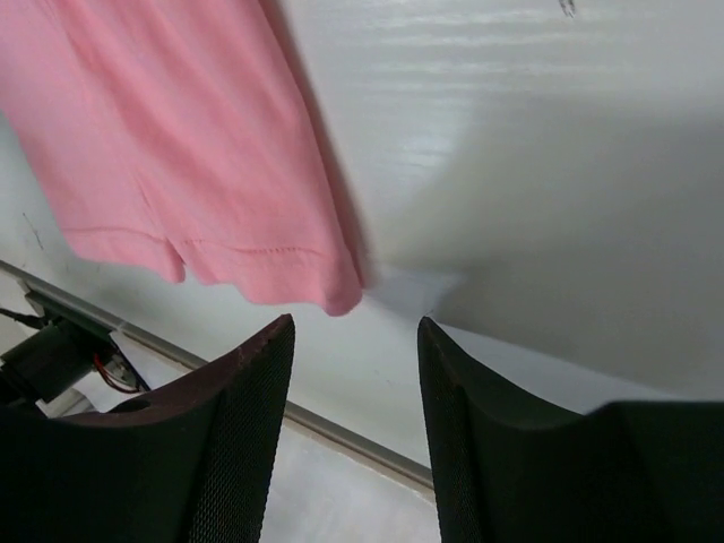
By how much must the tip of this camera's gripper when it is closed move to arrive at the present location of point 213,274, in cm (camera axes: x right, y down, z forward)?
(-6.7, -1.6, 5.4)

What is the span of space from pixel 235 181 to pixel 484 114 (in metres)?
0.099

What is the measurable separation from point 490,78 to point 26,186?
34.9 centimetres

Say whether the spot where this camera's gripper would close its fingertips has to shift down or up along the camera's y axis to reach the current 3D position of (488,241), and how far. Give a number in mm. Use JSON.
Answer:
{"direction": "up", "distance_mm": 27}

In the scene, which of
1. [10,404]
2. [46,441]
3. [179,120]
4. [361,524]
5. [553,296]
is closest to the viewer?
[46,441]

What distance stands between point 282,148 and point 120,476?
0.109 meters

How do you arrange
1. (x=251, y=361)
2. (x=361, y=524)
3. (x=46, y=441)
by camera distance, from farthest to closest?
(x=361, y=524)
(x=251, y=361)
(x=46, y=441)

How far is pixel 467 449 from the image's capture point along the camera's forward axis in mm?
70

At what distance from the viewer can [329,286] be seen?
15.9 centimetres

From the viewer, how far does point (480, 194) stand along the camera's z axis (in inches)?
4.59

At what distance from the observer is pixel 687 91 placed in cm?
8.1

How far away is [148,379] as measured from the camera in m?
0.398

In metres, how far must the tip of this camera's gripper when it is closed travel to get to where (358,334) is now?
0.038

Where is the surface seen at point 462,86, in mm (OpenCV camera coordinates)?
(21, -42, 103)

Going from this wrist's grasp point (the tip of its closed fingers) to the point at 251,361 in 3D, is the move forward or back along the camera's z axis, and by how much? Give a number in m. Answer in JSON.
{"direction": "back", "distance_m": 0.047}

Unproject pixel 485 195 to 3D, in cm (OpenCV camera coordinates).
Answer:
(3.0, -1.9, 11.6)

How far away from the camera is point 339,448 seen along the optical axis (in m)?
0.248

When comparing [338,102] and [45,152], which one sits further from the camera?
[45,152]

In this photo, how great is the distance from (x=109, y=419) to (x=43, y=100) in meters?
0.231

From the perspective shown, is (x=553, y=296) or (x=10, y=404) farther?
(x=10, y=404)

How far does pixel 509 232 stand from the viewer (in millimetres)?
118

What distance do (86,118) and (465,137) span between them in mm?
191

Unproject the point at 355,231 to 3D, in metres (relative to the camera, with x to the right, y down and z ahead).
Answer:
(-0.006, -0.013, 0.151)

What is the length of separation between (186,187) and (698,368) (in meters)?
0.182

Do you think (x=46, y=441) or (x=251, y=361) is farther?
(x=251, y=361)

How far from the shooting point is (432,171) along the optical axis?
121 millimetres

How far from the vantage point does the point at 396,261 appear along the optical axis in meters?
0.149
